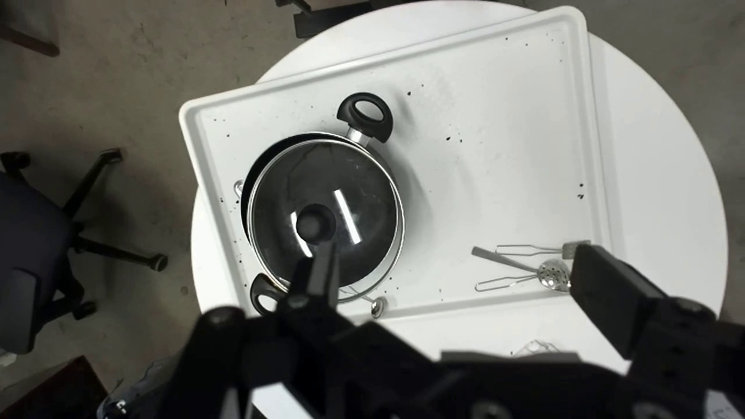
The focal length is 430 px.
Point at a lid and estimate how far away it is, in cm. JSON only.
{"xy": [314, 210], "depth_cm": 58.4}
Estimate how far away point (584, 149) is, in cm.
65.7
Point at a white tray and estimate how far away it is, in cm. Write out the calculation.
Location: (485, 88)
Edges: (378, 55), (443, 310)
Apparent size = √((443 − 378)² + (310 − 55)²) = 263 px
True size ≈ 43.9 cm
Distance = focal length × true size / apparent size = 430 × 43.9 / 263 = 71.8 cm
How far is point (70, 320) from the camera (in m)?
1.992
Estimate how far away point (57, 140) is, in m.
1.764
